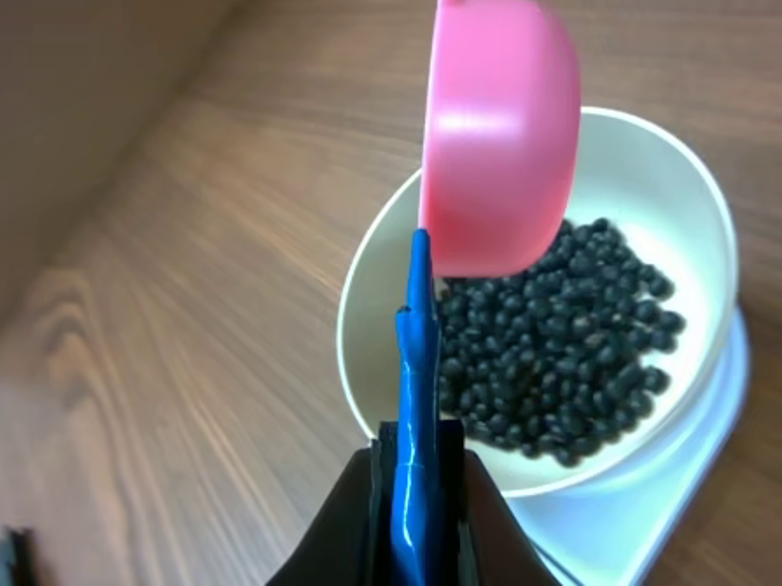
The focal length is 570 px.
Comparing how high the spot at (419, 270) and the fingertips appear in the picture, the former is higher.
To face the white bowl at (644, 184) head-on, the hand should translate 9.5 cm to the right and 0.4 cm up.
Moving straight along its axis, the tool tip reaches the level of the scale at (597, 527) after 10.2 cm.
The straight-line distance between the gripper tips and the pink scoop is 7.9 cm.
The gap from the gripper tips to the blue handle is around 2.4 cm.
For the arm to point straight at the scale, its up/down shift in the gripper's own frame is 12.9 cm down.
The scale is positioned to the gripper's right.
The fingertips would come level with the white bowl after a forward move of 16.4 cm.
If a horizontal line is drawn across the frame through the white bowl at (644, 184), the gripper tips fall below it.
